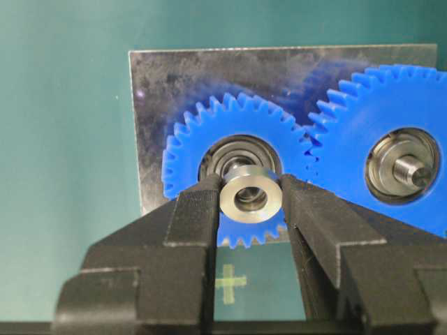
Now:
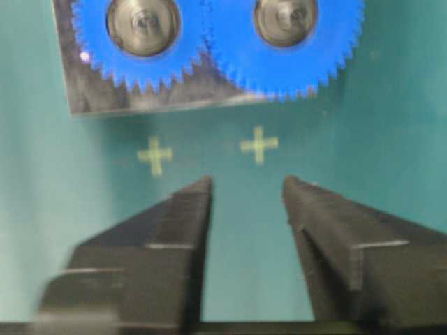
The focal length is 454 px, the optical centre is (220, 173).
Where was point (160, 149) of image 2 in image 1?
[232, 272]
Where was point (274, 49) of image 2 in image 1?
[385, 205]
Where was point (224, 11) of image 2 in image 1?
[333, 164]
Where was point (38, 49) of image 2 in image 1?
[114, 167]
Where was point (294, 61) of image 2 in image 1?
[407, 217]
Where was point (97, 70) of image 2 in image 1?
hidden
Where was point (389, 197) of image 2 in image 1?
out of view
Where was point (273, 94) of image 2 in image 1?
hidden
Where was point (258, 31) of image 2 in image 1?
[369, 185]
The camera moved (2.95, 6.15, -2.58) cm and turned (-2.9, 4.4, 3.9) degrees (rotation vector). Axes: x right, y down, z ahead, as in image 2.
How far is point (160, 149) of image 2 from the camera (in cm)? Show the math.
Match in image 1: (232, 272)
Lens distortion: small
Corrected for the turn = (232, 272) rotated by (2.9, -4.4, -3.9) degrees = (203, 248)
Disparity in y = 248 - 149 = 99 px
Pixels from centre = 248 - 173 = 75 px
Depth = (focal length * move down - pixels from centre * move ahead) / disparity = (454 * 6.15 - 75 * (-2.58)) / 99 = (2792.1 - (-193.5)) / 99 = 2985.6 / 99 = 30.2 cm
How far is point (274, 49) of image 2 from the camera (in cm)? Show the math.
Match in image 1: (385, 205)
Lens distortion: small
Corrected for the turn = (385, 205) rotated by (2.9, -4.4, -3.9) degrees = (347, 172)
Disparity in y = 172 - 49 = 123 px
Pixels from centre = 172 - 173 = -1 px
Depth = (focal length * move down - pixels from centre * move ahead) / disparity = (454 * 6.15 - (-1) * (-2.58)) / 123 = (2792.1 - 2.58) / 123 = 2789.52 / 123 = 22.7 cm
